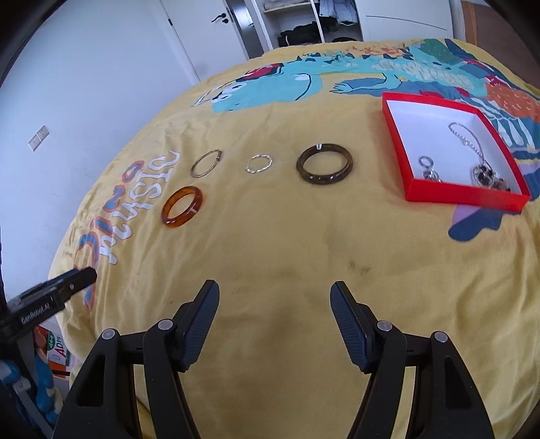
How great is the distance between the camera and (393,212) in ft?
0.63

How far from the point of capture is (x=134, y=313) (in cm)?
20.6

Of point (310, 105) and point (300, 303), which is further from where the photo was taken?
point (310, 105)

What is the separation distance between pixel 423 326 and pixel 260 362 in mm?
141

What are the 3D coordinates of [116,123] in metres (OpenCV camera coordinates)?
(-1.280, -0.865, 1.148)

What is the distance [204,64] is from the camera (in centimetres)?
157.6

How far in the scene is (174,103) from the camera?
30.92 inches

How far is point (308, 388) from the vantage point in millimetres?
129

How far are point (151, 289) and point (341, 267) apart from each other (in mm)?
222

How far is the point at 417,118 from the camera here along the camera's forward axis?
0.25 meters

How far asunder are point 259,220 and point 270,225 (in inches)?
0.65

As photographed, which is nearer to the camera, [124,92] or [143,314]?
[143,314]

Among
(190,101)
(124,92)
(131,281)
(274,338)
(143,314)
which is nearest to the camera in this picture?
(274,338)

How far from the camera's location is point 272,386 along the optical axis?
0.14 meters

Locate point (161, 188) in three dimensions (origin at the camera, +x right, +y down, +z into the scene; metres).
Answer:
(-0.213, -0.079, 0.347)

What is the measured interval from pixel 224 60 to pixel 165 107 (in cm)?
116.7

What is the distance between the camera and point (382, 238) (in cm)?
18.2
